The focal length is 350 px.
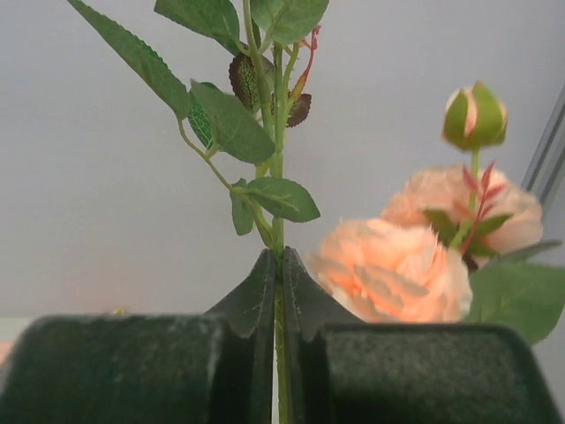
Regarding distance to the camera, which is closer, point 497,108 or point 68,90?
point 497,108

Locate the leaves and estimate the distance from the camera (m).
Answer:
(231, 124), 0.121 m

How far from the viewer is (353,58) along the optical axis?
418 mm

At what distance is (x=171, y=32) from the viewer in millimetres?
395

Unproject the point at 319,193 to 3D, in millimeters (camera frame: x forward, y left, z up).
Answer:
(500, -51, 34)

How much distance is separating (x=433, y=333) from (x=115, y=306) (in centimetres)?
65.0

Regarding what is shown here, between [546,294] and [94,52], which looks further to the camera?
[94,52]

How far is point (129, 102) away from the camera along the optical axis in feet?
1.40

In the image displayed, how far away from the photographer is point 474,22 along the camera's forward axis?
1.329ft

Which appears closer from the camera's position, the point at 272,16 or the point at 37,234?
the point at 272,16

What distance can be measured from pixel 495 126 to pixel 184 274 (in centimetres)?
49.6

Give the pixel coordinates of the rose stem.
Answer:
[279,168]

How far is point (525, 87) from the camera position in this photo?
44.3cm

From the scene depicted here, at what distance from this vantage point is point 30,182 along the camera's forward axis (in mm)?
473

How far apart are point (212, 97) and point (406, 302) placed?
11.0 centimetres

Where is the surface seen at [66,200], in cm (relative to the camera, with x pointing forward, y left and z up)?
(48.8, 31.0, 2.4)

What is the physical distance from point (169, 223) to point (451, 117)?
431mm

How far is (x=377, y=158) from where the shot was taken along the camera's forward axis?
0.48 meters

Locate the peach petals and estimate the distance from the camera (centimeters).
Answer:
(389, 265), 15.0 centimeters

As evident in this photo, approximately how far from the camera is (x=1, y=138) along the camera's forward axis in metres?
0.44
